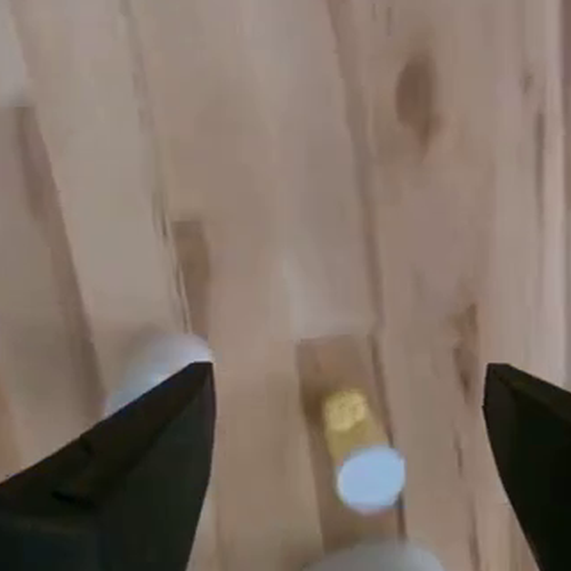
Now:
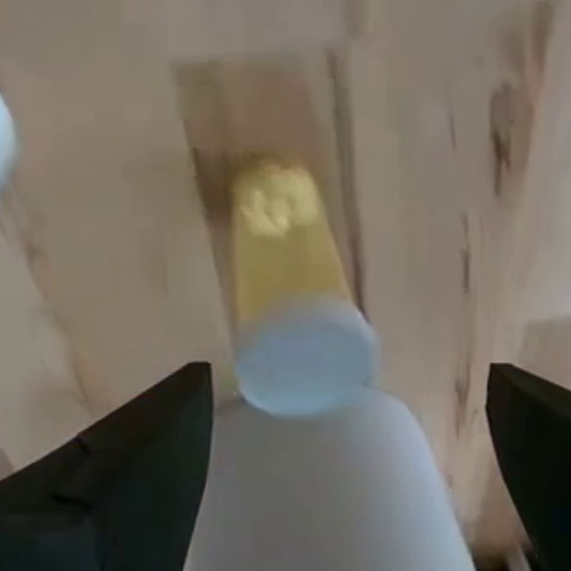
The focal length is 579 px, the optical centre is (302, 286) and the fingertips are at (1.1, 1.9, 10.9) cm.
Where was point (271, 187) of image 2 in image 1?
[342, 401]
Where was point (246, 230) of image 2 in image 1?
[329, 427]
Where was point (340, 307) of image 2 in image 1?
[384, 450]
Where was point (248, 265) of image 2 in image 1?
[330, 447]
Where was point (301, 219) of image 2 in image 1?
[359, 417]
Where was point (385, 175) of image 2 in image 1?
[403, 396]
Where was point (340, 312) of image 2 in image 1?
[384, 452]
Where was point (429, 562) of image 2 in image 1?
out of view
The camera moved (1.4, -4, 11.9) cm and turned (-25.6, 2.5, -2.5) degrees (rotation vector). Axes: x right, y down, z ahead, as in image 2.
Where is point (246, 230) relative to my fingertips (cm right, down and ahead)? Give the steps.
In image 1: (329, 427)
Lens distortion: small
Corrected for the turn = (329, 427) rotated by (25.6, -2.5, 2.5) degrees = (303, 164)
Parallax in y = 164 − 230 = -66 px
Pixels from centre = 164 − 286 = -122 px
Depth = (focal length × move down − pixels from centre × move ahead) / parallax = (579 × (-4) − (-122) × 11.9) / (-66) = (-2316 − (-1451.8)) / (-66) = -864.2 / (-66) = 13.1 cm
Right of the camera = (x − centre x) × depth / focal length = (246 − 302) × 13.1 / 579 = -1.3 cm
Down from the camera = (y − centre y) × depth / focal length = (230 − 286) × 13.1 / 579 = -1.3 cm
From the fingertips = (right, down, depth) − fingertips = (-1.3, -1.3, 13.1) − (1.1, 1.9, 10.9) = (-2.4, -3.2, 2.2) cm
Would closing now pinch that exact spot? no
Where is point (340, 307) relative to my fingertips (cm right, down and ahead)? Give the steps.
In image 1: (384, 450)
Lens distortion: small
Corrected for the turn = (384, 450) rotated by (25.6, -2.5, 2.5) degrees = (355, 189)
Parallax in y = 189 − 307 = -118 px
Pixels from centre = 189 − 286 = -97 px
Depth = (focal length × move down − pixels from centre × move ahead) / parallax = (579 × (-4) − (-97) × 11.9) / (-118) = (-2316 − (-1154.3)) / (-118) = -1161.7 / (-118) = 9.8 cm
Right of the camera = (x − centre x) × depth / focal length = (340 − 302) × 9.8 / 579 = 0.6 cm
Down from the camera = (y − centre y) × depth / focal length = (307 − 286) × 9.8 / 579 = 0.4 cm
From the fingertips = (right, down, depth) − fingertips = (0.6, 0.4, 9.8) − (1.1, 1.9, 10.9) = (-0.5, -1.5, -1.1) cm
Would closing now pinch that exact spot? maybe
